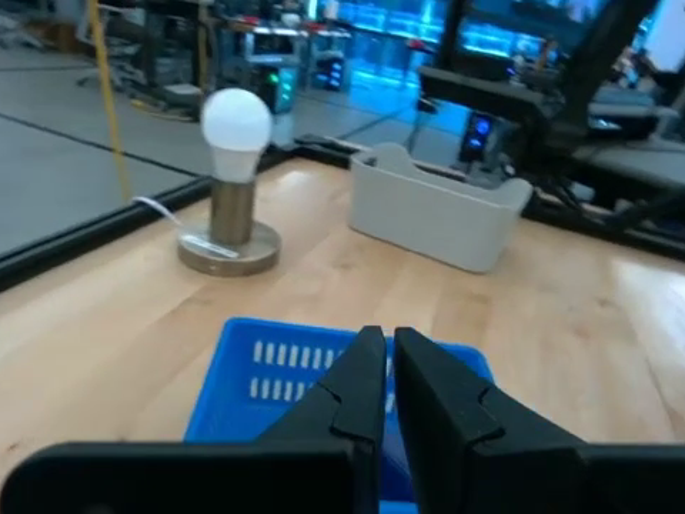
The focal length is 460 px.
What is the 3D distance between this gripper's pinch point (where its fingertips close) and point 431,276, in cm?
38.6

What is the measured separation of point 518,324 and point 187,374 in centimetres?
29.3

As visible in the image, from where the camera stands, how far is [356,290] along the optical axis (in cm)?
43.3

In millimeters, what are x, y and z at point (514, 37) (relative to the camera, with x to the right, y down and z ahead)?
(398, -507, 1066)

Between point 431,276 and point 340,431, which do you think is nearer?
point 340,431

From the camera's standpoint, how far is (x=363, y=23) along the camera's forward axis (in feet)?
15.718

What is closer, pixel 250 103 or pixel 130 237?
pixel 250 103

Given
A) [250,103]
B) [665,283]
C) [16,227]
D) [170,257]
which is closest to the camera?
[250,103]

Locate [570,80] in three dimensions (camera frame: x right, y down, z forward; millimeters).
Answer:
(305, -236, 615)

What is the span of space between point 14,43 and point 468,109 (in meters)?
6.222

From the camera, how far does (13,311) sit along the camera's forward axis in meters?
0.328

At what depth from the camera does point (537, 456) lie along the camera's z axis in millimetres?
43

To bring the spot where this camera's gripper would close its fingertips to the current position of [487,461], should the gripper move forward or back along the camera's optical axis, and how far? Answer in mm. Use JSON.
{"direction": "back", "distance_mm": 56}

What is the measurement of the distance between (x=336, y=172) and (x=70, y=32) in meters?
5.825

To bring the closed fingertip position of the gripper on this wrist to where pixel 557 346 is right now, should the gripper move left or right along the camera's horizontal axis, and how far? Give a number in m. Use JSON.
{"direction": "right", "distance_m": 0.179}

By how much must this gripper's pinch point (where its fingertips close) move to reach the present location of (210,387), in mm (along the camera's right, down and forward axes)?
(-73, 42, 110)

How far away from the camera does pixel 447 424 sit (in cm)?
6.7

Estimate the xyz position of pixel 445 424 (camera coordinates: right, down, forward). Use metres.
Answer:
(0.015, 0.025, 0.067)

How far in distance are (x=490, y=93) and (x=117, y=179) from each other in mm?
2293

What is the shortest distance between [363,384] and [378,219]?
1.519ft

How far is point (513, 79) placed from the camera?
1.068m

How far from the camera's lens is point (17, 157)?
2698 mm

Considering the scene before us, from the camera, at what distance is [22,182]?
2418 millimetres

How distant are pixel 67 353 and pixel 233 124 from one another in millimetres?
210

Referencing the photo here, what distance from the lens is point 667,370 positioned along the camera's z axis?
1.311 ft

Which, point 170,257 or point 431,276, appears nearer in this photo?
point 170,257

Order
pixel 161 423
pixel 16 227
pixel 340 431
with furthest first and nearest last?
1. pixel 16 227
2. pixel 161 423
3. pixel 340 431
